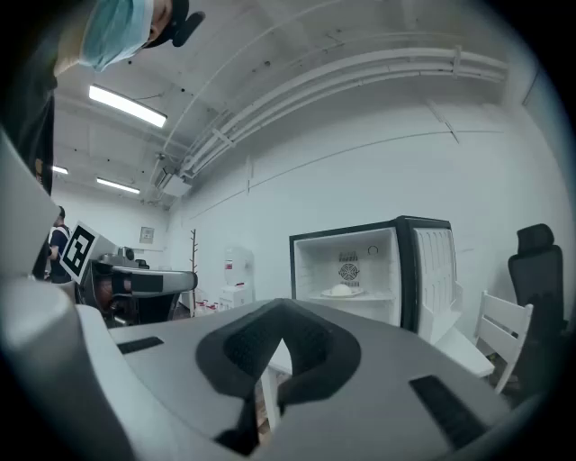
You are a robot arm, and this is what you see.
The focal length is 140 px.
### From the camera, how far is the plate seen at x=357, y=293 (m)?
0.460 metres

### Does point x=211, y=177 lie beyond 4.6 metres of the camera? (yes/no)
no

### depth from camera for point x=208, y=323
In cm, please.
6.2 centimetres

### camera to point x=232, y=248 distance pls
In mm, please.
1448 millimetres

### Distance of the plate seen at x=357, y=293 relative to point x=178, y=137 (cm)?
310.9 centimetres

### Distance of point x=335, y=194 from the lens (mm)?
1169 millimetres

